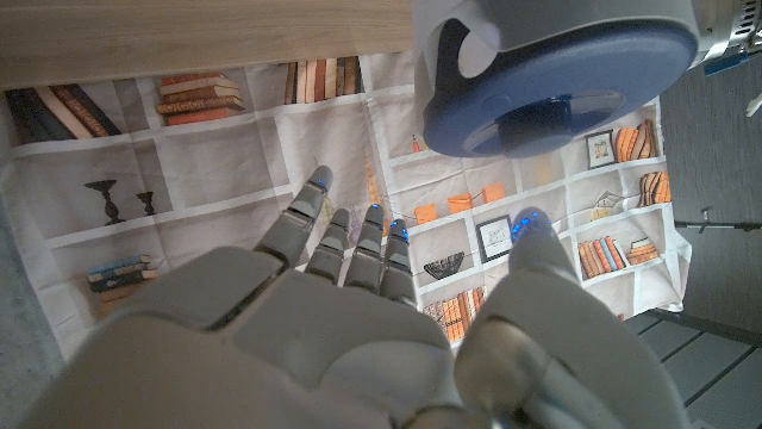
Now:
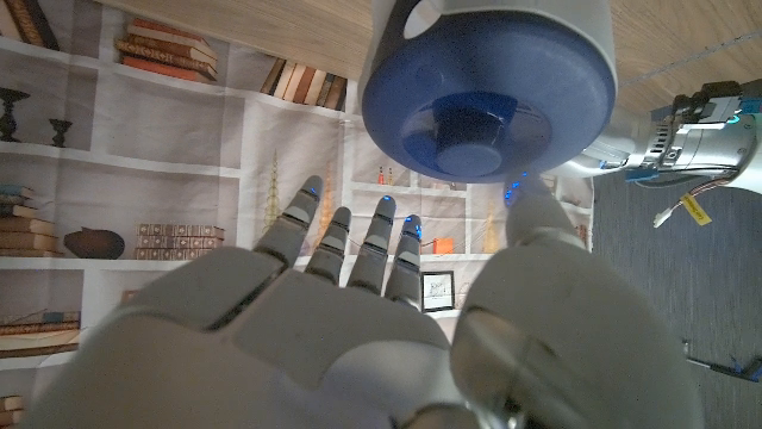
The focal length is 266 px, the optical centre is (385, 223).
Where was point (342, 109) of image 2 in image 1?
[361, 90]
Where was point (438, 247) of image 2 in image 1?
[488, 195]
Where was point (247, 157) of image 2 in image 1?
[292, 171]
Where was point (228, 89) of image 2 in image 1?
[257, 113]
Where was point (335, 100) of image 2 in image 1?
[352, 83]
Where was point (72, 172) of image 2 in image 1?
[168, 232]
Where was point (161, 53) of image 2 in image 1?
[193, 102]
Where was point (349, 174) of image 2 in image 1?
[385, 153]
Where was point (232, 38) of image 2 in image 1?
[245, 62]
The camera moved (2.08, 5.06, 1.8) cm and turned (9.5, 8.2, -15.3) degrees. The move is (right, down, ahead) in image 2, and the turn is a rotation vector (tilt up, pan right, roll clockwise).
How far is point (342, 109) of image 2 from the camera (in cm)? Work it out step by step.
Match in image 1: (361, 90)
Lens distortion: small, but non-square pixels can throw off triangulation
Estimated depth ≈ 62.7 cm
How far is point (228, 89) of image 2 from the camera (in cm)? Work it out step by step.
Match in image 1: (257, 113)
Lens distortion: small, but non-square pixels can throw off triangulation
Estimated depth ≈ 53.0 cm
